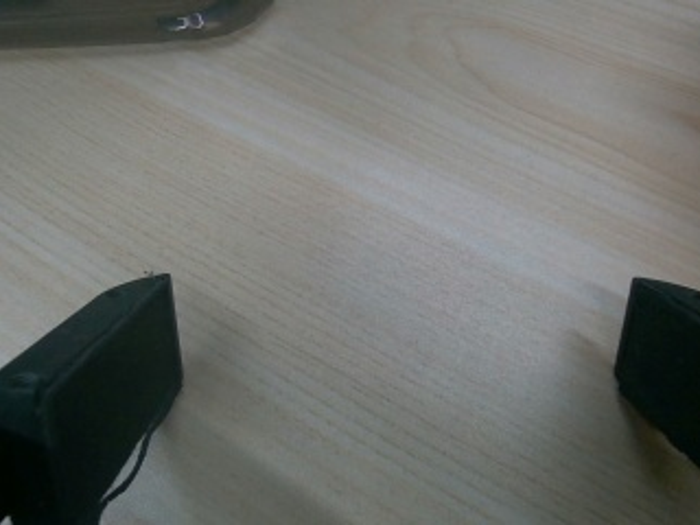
The range from the camera to the spot at pixel (182, 90) is 14 cm.
In this image, the depth of the spot at pixel (469, 298) is roughly 11 cm.
The estimated depth of the spot at pixel (327, 215) from the camera is 12 cm.
The distance from the camera to the spot at pixel (657, 460) is 9 cm.
The spot at pixel (353, 482) is at a depth of 9 cm.
The spot at pixel (375, 300) has a depth from the camera of 11 cm.
The spot at pixel (364, 499) is at a depth of 9 cm.
A straight line from the spot at pixel (182, 90) to the spot at pixel (375, 300) would be 9 cm long.
